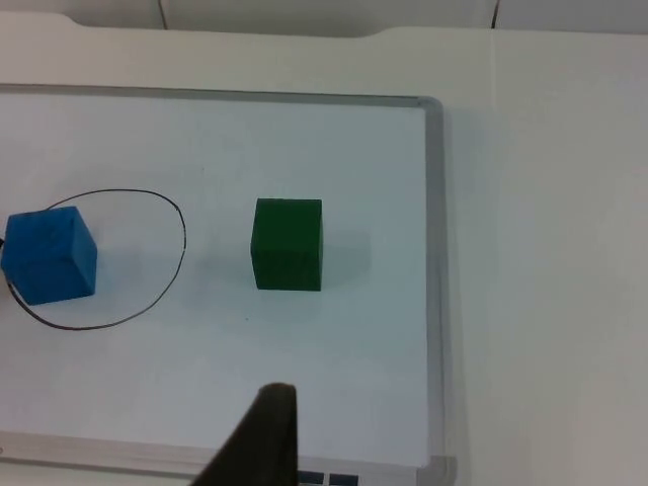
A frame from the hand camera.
Q1. Not the length, the width: how wide is the green cube at (287, 233)? Tell me briefly.
A1. Probably around 50 millimetres.

Q2. How distant is the blue cube at (48, 262) from the green cube at (287, 233)? Tell me briefly.
A2. My estimate is 166 millimetres.

Q3. Find the depth of the green cube at (287, 233). Tell me briefly.
A3. Depth: 436 millimetres.

Q4. Tell me the distance from the viewpoint to the blue cube at (48, 262). Tell me briefly.
A4. It's about 430 millimetres away.

